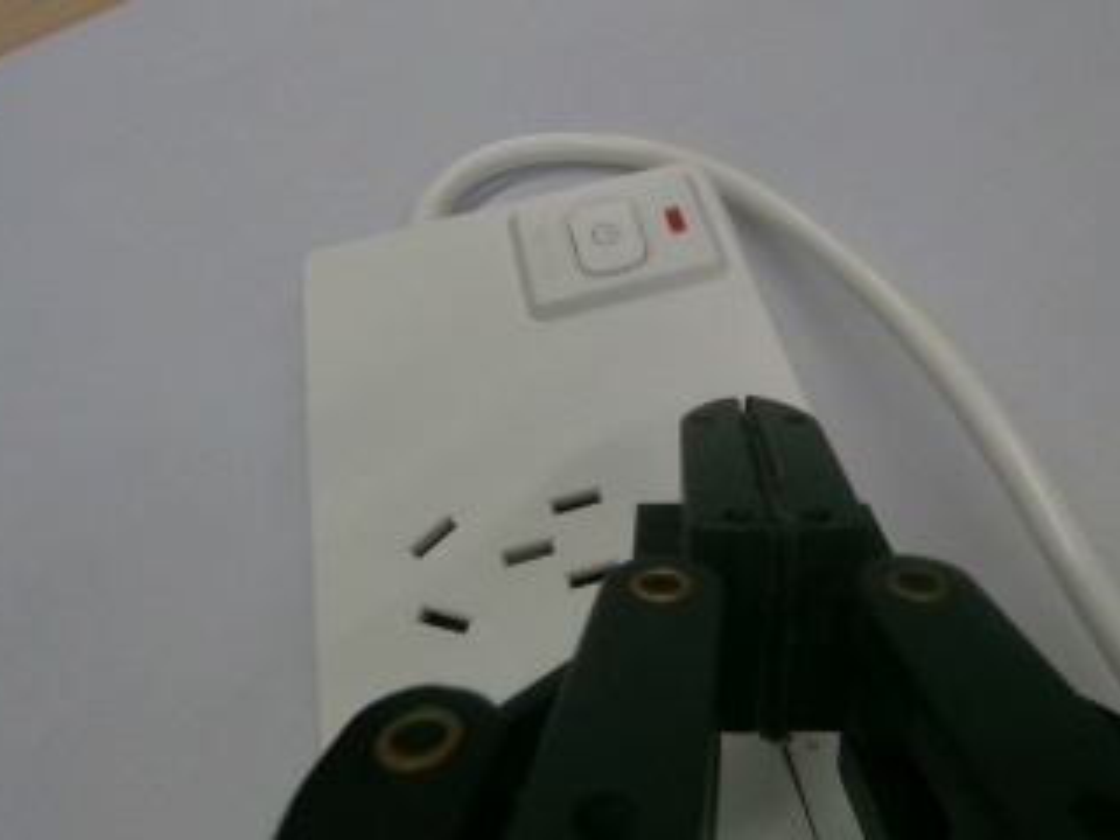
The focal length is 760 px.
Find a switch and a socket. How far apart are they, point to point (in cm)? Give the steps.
Switch: at (603, 246), depth ≈ 14.7 cm
Socket: at (516, 558), depth ≈ 11.9 cm
Offset in the image plane ≈ 5.6 cm
Depth offset = 14.7 − 11.9 = 2.8 cm
Distance = √(offset in the image plane² + depth offset²) = √(5.6² + 2.8²) = 6.3 cm
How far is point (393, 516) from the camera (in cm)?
12.4
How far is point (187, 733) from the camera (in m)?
0.132
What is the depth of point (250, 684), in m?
0.135
